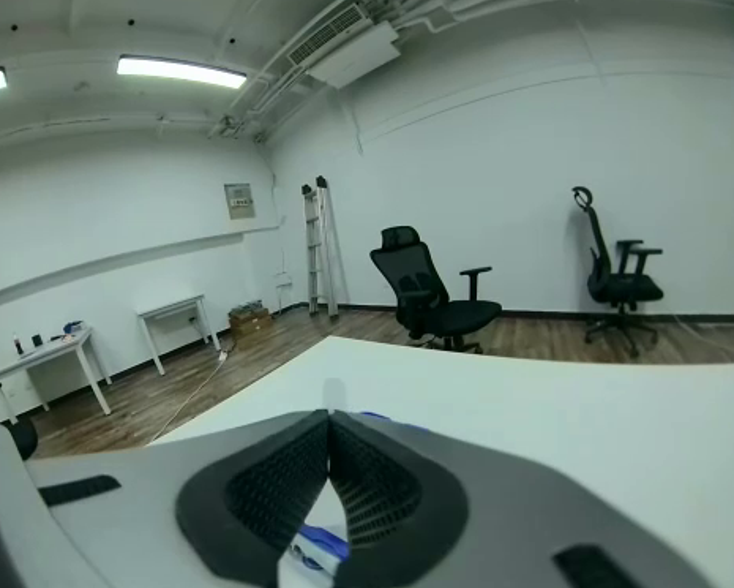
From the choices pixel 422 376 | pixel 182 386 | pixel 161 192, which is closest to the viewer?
pixel 422 376

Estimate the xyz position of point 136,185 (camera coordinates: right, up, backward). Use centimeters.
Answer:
(-274.5, 137.0, -197.3)

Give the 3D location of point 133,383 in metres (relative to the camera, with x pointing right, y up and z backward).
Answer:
(-2.547, -1.000, -1.803)

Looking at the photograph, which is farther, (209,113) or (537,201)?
(209,113)

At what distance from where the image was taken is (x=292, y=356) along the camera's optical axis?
219.6cm

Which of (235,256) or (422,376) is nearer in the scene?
(422,376)

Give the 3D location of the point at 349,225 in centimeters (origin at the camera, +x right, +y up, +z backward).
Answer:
(-21.5, 90.1, -306.9)

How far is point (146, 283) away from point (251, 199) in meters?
1.992

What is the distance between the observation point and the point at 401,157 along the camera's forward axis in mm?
2431

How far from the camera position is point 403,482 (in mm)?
64

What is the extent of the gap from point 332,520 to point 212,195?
148.43 inches

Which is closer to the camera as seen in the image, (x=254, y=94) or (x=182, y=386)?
(x=182, y=386)

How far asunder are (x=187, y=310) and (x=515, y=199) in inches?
155.43

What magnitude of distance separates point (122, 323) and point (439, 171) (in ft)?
13.021

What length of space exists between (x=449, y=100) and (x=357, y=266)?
2170 mm

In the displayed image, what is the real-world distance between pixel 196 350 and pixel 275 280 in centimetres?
165.5

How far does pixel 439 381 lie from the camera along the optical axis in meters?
0.364

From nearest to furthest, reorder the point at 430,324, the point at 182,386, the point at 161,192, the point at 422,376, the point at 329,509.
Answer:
1. the point at 329,509
2. the point at 422,376
3. the point at 430,324
4. the point at 182,386
5. the point at 161,192

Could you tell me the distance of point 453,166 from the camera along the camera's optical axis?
7.148 feet

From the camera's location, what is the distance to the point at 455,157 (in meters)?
2.140

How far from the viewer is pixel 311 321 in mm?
3206

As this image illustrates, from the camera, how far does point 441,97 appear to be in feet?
6.559

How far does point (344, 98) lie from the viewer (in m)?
2.532
